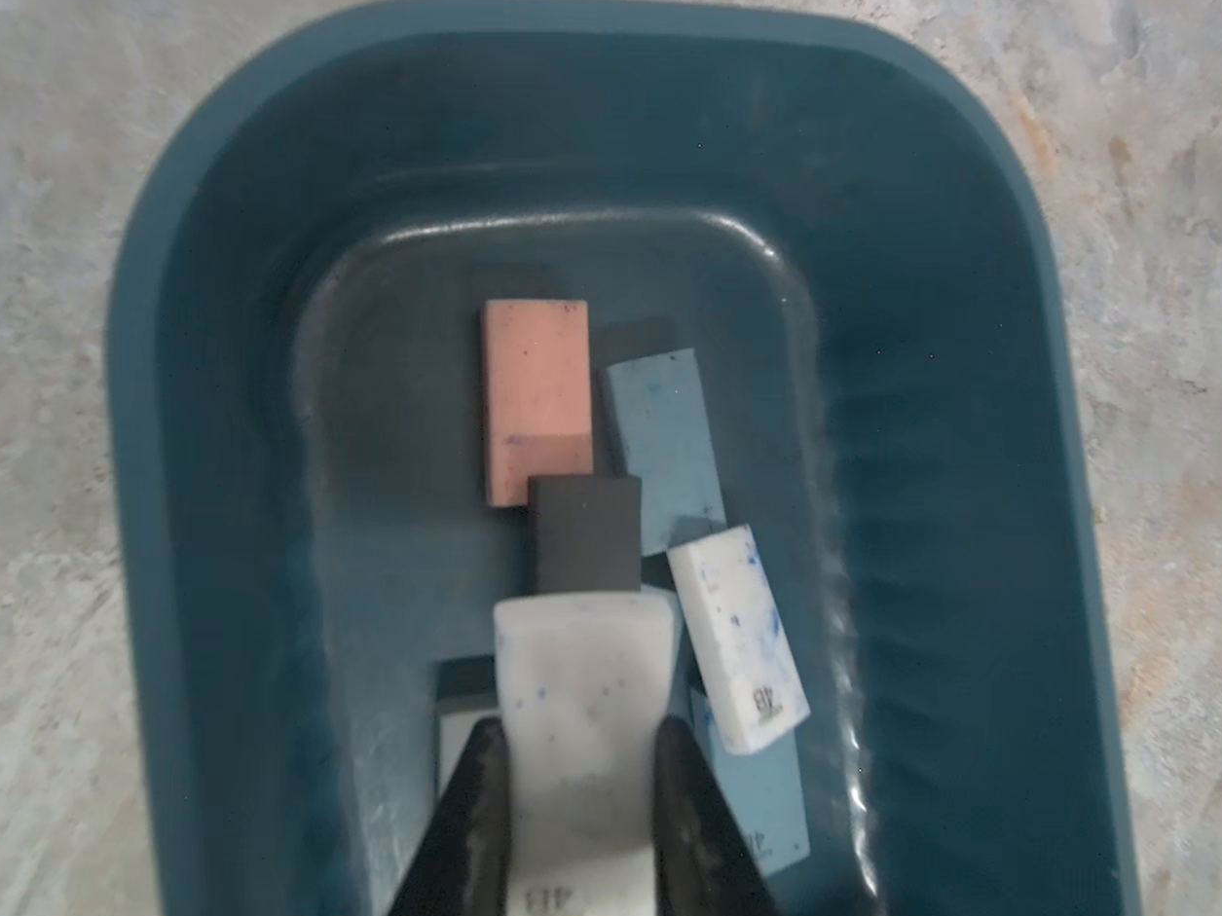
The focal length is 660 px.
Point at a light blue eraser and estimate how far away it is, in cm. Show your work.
Position in the image: (658, 408)
Endpoints: (647, 358), (687, 541)
Apparent span = sqrt((687 - 647)^2 + (541 - 358)^2) = 187 px
Real span ≈ 4.4 cm
Depth = focal length * real span / apparent span = 660 * 4.4 / 187 = 15.5 cm
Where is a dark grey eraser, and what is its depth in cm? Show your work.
Position in the image: (587, 510)
Endpoints: (534, 534), (639, 533)
Apparent span = sqrt((639 - 534)^2 + (534 - 533)^2) = 105 px
Real span ≈ 2.4 cm
Depth = focal length * real span / apparent span = 660 * 2.4 / 105 = 15.1 cm
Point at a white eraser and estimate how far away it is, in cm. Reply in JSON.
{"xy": [743, 651], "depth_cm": 15.3}
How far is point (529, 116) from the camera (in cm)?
12.1
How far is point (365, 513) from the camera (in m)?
0.14
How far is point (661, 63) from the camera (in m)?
0.11
